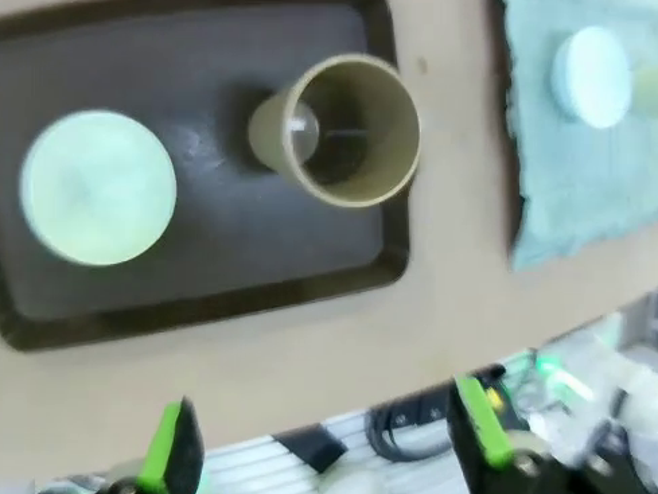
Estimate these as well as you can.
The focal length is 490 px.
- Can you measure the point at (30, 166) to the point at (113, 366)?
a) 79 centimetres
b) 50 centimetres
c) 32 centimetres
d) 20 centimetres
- d) 20 centimetres
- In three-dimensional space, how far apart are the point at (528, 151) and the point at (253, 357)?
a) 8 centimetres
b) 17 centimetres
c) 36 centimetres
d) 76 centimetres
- c) 36 centimetres
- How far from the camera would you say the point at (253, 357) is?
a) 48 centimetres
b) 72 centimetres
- a) 48 centimetres
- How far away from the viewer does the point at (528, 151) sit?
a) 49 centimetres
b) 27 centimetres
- a) 49 centimetres
